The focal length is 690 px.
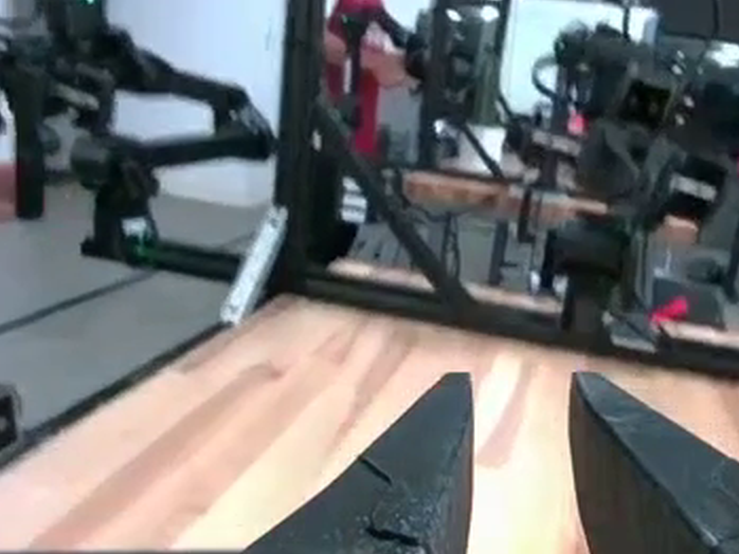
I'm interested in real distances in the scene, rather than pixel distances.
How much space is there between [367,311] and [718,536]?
30.74 inches

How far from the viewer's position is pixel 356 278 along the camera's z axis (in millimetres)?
897

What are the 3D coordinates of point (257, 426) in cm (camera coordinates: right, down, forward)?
(-8.6, 11.8, 55.9)

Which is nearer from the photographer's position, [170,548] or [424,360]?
[170,548]

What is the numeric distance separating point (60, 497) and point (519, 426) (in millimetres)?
349

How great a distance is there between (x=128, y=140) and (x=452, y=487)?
881mm

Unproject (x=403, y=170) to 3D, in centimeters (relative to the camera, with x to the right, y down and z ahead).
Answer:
(10.6, -31.4, 204.9)

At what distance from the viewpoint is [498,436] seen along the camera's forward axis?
0.567m

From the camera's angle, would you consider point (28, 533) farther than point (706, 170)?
No

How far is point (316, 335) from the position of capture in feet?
2.482

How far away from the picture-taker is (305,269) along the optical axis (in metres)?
0.880

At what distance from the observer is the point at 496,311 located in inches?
31.97

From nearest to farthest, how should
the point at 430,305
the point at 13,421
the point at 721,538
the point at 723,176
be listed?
the point at 721,538
the point at 13,421
the point at 723,176
the point at 430,305

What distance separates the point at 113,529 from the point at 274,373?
9.54 inches

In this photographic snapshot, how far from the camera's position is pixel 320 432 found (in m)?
0.557

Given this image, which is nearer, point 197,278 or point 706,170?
point 706,170

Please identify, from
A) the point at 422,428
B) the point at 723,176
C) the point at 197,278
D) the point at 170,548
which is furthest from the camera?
the point at 197,278

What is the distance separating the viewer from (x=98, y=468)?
0.492 m

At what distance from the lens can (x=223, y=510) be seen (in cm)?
45.5

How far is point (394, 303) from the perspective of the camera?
83.2cm

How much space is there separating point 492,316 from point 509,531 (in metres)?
0.375

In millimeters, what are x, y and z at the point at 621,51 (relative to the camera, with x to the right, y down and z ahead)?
(228, -205, 603)

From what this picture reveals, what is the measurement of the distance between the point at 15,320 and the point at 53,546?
2840 mm
